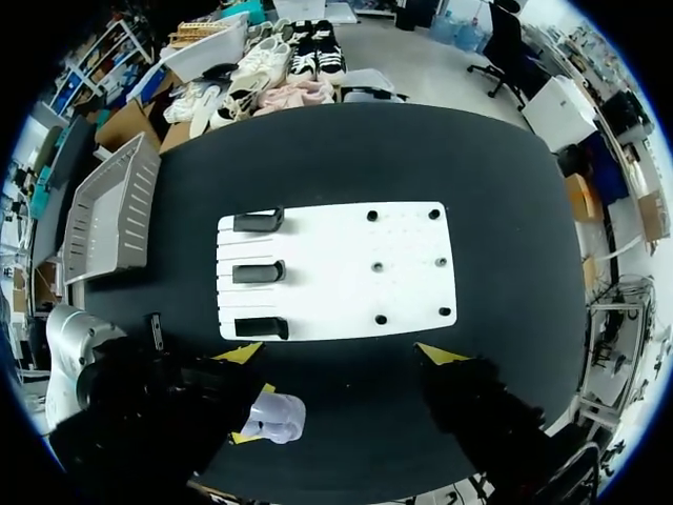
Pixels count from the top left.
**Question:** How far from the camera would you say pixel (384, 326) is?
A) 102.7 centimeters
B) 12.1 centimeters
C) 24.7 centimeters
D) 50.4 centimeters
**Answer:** C

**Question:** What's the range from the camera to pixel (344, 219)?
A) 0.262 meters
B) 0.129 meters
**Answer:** A

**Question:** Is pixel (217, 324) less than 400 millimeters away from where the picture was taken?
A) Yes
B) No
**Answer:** A

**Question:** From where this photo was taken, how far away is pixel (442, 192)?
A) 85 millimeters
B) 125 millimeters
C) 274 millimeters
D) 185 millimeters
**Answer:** C

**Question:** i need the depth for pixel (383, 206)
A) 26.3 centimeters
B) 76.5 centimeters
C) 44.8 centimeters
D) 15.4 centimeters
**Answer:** A

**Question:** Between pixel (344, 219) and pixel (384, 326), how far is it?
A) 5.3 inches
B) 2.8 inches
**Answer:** A

